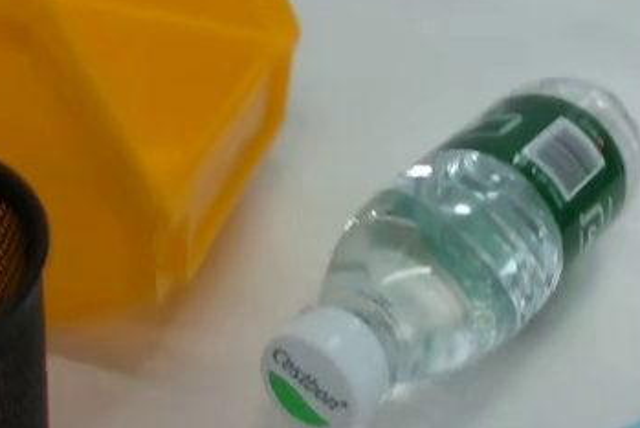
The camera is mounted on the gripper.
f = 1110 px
Question: I'm about to grab the white cap. How wide is it? Tell me briefly.
Answer: The span of the white cap from edge to edge is 3.2cm.

